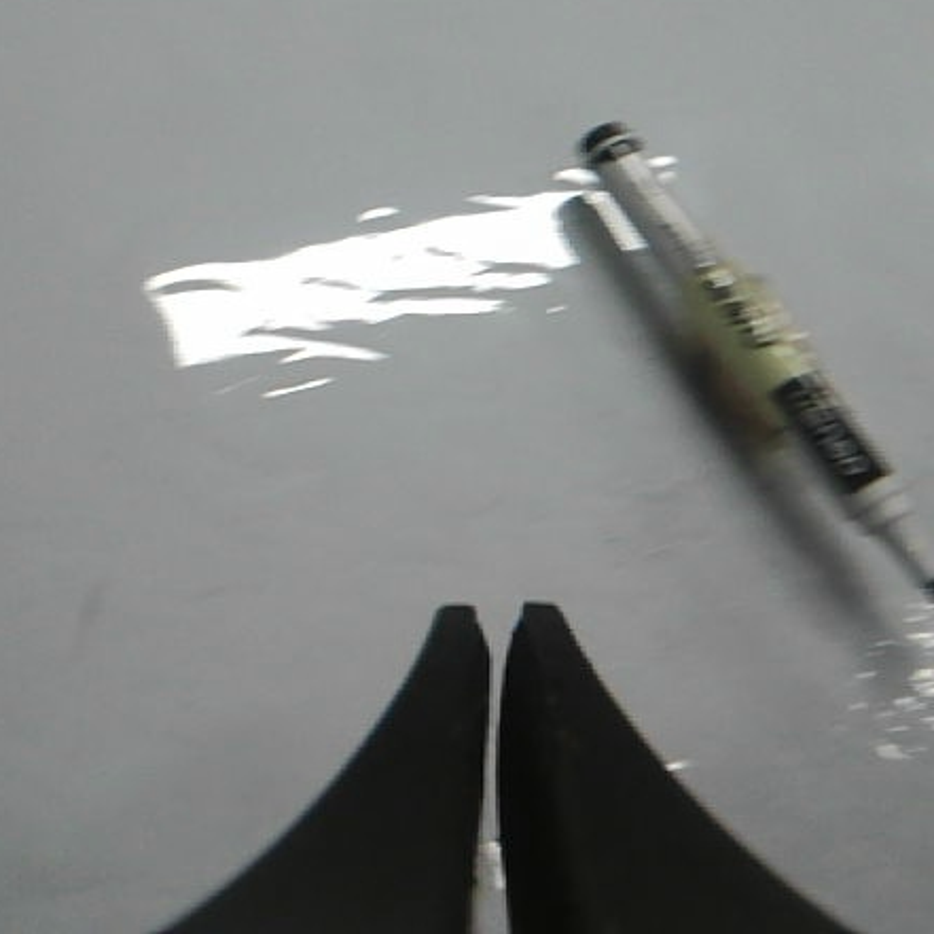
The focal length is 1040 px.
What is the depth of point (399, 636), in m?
0.208
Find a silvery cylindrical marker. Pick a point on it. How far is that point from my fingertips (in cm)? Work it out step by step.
Where the fingertips would meet: pixel (493, 680), depth: about 11.6 cm
Silvery cylindrical marker: pixel (742, 325), depth: about 23.9 cm
Ahead = object depth - fingertip depth = 23.9 - 11.6 = 12.3 cm
Right of the fingertips: about 5.7 cm
Down from the fingertips: about -4.6 cm
Total distance = sqrt(ahead^2 + right^2 + down^2) = sqrt(12.3^2 + 5.7^2 + (-4.6)^2) = 14.3 cm
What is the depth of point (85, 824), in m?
0.184
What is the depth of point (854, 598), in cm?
23.1
